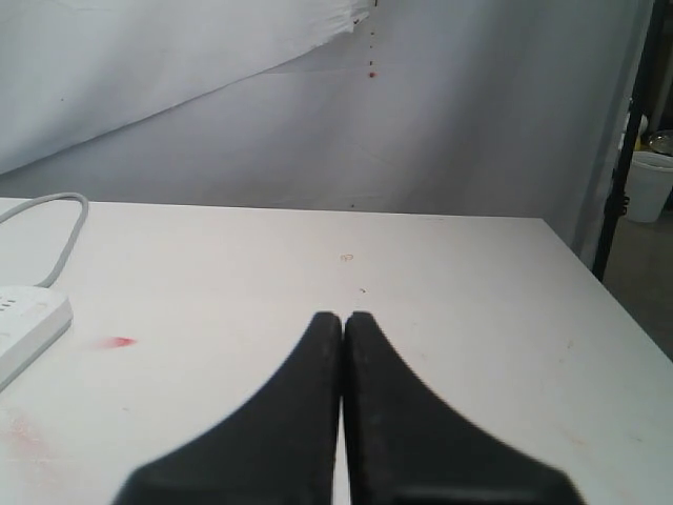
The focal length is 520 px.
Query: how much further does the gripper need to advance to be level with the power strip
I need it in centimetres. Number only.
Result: 27.3
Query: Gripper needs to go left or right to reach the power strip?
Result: left
